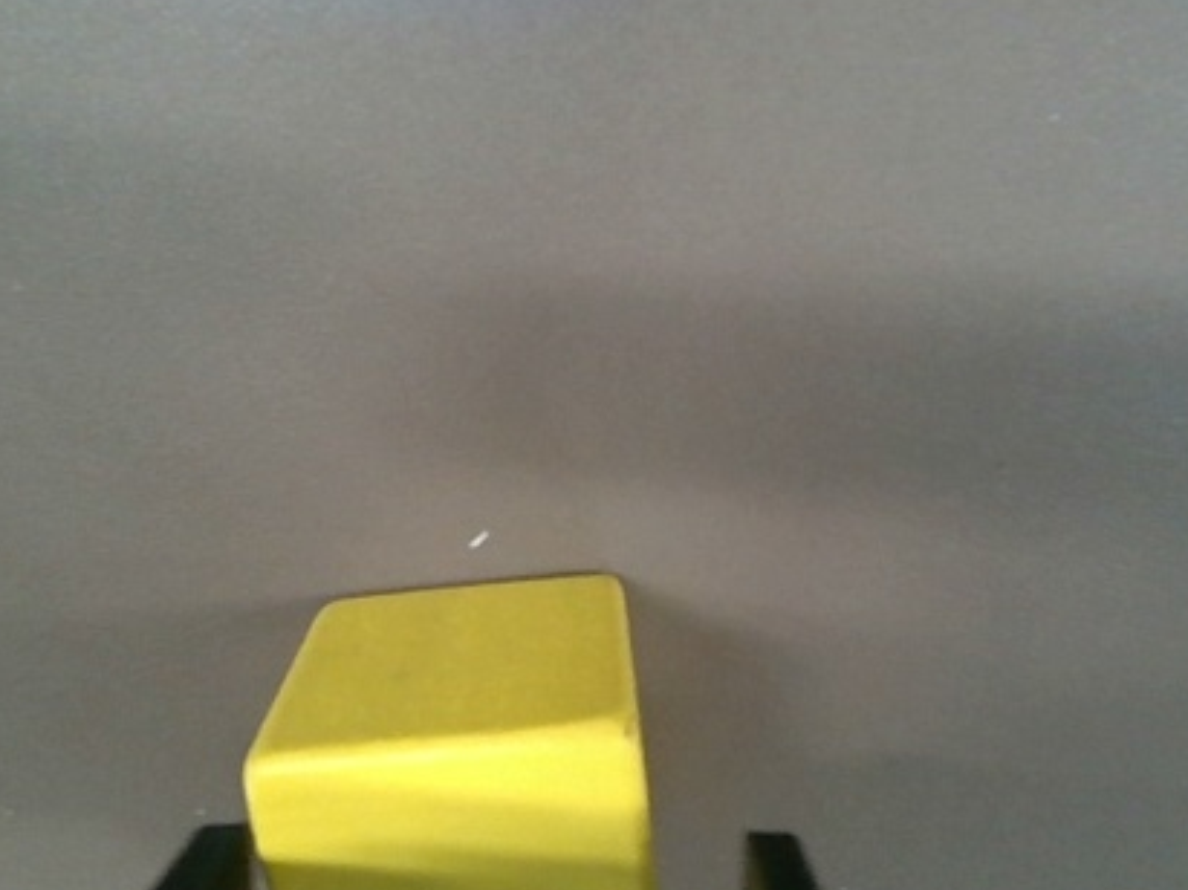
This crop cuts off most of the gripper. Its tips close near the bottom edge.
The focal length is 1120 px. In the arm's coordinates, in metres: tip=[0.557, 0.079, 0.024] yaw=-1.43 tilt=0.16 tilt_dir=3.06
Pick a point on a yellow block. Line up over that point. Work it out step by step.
Yellow block: pixel (461, 819)
Spot straight below the gripper: (506, 882)
Gap right in the image ≈ -0.004 m
Gap up in the image ≈ 0.023 m
Image right, in the arm's axes = (cos(yaw), sin(yaw)) = (cos(-1.43), sin(-1.43)) = (0.140, -0.990)
Image up, in the arm's axes = (-sin(yaw), cos(yaw)) = (0.990, 0.140)
Move = gap right × image right + gap up × image up = -0.004 × (0.140, -0.990) + 0.023 × (0.990, 0.140) = (0.022, 0.007) m
Target = tip + move = (0.557, 0.079) + (0.022, 0.007) = (0.579, 0.086) m
Length of the move = √(0.022² + 0.007²) = 0.023 m
Lined up before moving (within 0.02 m)? 0.023 ≥ 0.02, so no
